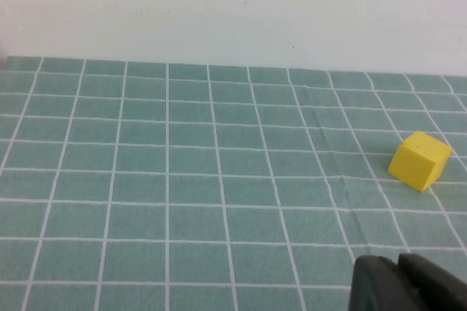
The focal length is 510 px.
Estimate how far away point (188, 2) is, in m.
0.588
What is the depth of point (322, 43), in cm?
63.2
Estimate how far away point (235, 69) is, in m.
0.631
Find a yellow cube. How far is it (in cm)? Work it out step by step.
Pixel: (419, 161)
Endpoints: (407, 183), (432, 137)
Apparent span = sqrt((432 - 407)**2 + (183 - 137)**2) = 52 px
Real span ~ 4.8 cm
Distance = focal length * real span / apparent span = 510 * 4.8 / 52 = 47.1 cm
